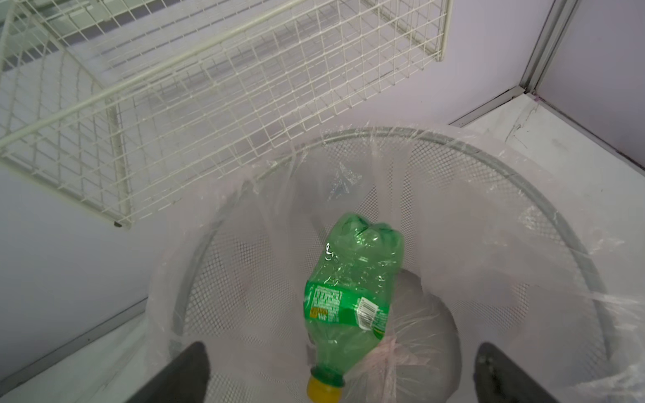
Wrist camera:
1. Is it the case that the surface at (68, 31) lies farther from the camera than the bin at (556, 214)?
Yep.
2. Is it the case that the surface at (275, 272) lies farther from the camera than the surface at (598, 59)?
Nope.
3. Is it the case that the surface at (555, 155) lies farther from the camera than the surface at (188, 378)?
Yep.
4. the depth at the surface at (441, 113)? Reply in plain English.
The range from the camera to the surface at (441, 113) is 565 mm.
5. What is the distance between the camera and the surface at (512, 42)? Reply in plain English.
The surface at (512, 42) is at a depth of 510 mm.
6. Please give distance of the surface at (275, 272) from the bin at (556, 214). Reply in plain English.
distance from the surface at (275, 272) to the bin at (556, 214) is roughly 235 mm
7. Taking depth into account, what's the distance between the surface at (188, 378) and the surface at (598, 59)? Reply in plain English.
Straight-line distance, the surface at (188, 378) to the surface at (598, 59): 748 mm.
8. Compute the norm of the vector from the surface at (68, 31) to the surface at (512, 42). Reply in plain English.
The estimated distance from the surface at (512, 42) to the surface at (68, 31) is 654 mm.
